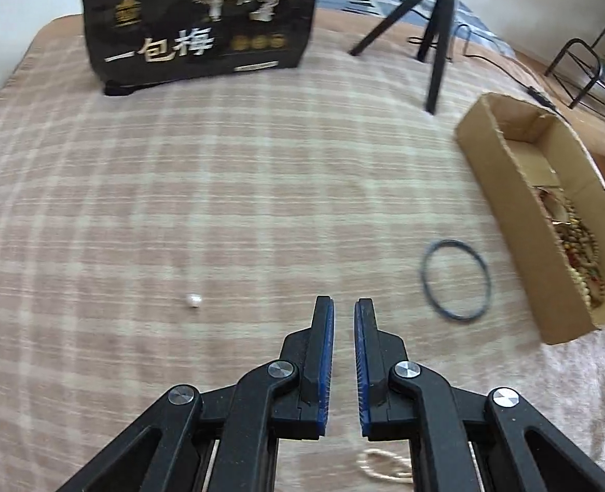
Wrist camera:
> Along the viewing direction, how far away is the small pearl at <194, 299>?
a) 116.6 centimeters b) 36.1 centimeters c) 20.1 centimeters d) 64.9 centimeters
c
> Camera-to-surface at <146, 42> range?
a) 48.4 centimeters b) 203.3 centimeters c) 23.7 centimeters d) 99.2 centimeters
c
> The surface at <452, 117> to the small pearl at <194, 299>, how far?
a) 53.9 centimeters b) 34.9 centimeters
b
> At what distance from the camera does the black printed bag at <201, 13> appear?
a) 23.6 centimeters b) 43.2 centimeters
a
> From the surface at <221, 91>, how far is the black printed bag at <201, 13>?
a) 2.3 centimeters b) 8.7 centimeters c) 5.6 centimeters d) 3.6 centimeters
b
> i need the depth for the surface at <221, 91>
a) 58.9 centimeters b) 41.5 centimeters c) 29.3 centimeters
c
